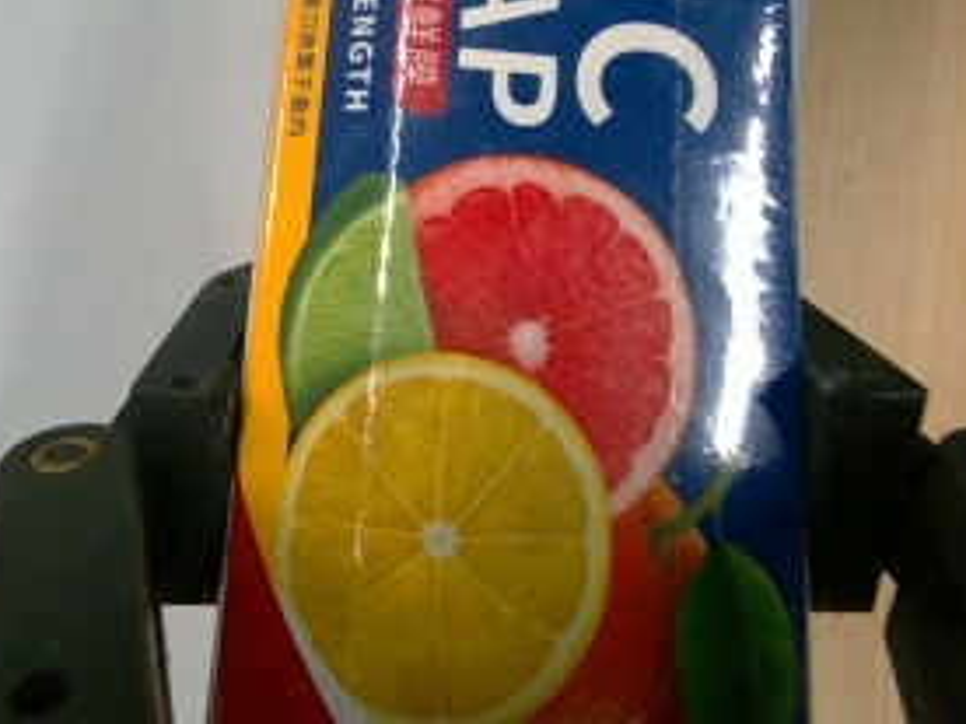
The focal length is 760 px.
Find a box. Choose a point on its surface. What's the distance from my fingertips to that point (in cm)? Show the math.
Where the fingertips would meet: pixel (477, 318), depth ~ 11.2 cm
Box: pixel (519, 522), depth ~ 6.8 cm
Ahead = object depth - fingertip depth = 6.8 - 11.2 = -4.4 cm
Right of the fingertips ~ 0.0 cm
Down from the fingertips ~ 1.8 cm
Distance = sqrt(ahead**2 + right**2 + down**2) = sqrt((-4.4)**2 + 0.0**2 + 1.8**2) = 4.8 cm
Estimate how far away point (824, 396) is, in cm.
7.0
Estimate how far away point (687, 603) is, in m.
0.067
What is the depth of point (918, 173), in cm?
21.9
